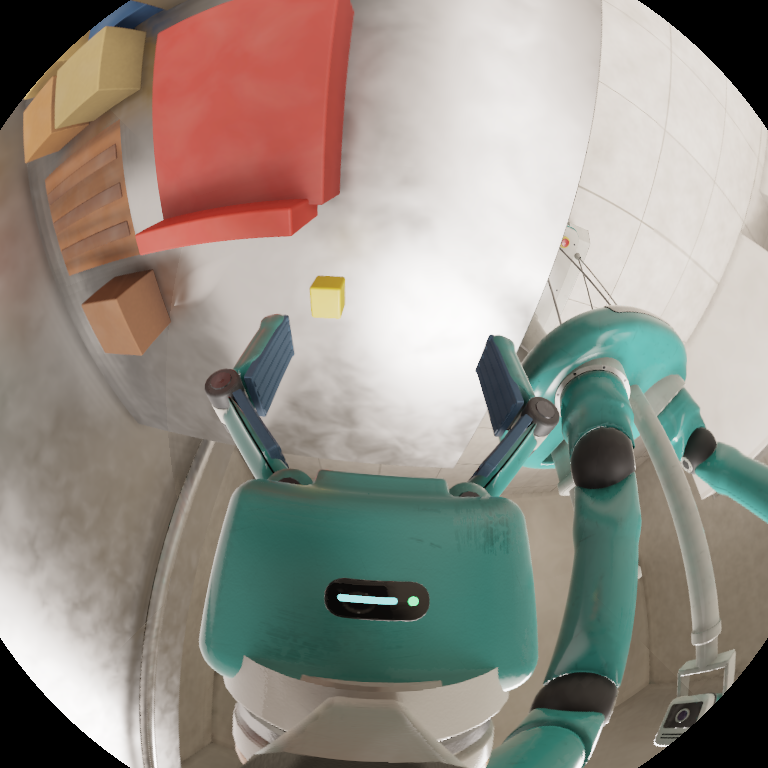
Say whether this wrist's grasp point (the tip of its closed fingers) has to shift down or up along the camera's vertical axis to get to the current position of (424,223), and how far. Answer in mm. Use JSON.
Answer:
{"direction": "up", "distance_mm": 118}

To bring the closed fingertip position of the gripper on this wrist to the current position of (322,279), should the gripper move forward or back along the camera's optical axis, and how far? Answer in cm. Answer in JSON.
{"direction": "forward", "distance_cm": 4.9}

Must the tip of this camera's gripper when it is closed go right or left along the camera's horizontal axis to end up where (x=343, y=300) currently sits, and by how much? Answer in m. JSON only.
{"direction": "left", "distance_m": 0.031}

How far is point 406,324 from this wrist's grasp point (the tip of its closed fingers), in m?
0.16

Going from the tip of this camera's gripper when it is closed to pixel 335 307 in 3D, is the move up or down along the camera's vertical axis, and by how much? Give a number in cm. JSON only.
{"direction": "up", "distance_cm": 3.2}

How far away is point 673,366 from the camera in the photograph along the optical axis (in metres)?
0.37

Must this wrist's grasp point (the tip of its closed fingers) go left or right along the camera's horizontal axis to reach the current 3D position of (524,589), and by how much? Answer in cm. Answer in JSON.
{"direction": "right", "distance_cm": 2.7}

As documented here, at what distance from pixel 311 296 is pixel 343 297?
0.080 feet

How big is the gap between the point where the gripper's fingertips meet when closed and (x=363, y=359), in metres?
0.19

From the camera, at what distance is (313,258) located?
23.8 centimetres

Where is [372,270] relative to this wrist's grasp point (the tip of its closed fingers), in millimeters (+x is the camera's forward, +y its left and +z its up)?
(111, 13, 86)

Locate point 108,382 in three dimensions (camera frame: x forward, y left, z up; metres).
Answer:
(0.389, 0.596, 0.003)

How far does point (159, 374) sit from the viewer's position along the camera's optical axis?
0.36m

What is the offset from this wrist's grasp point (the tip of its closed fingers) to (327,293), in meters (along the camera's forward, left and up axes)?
(0.043, 0.040, 0.040)

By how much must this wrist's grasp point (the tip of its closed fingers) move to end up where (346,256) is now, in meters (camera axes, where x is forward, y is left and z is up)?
(0.102, 0.036, 0.097)

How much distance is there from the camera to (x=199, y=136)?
0.10 meters

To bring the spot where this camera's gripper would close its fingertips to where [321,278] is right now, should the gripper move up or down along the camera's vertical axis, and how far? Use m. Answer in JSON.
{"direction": "up", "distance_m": 0.054}

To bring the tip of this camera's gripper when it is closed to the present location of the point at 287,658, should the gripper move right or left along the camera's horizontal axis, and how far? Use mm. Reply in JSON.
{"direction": "left", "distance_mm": 19}

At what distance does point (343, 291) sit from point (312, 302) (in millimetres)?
24

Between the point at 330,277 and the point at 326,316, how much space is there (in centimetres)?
2.9
